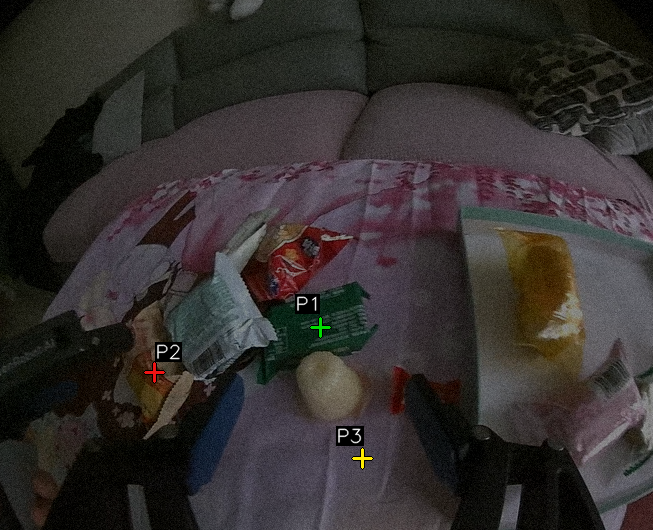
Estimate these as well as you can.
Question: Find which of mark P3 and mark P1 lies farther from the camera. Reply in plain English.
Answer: Mark P1 is more distant.

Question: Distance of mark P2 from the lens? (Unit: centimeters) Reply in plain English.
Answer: 15 cm from the camera.

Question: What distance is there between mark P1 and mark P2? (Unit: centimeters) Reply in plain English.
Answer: Somewhere around 12 cm.

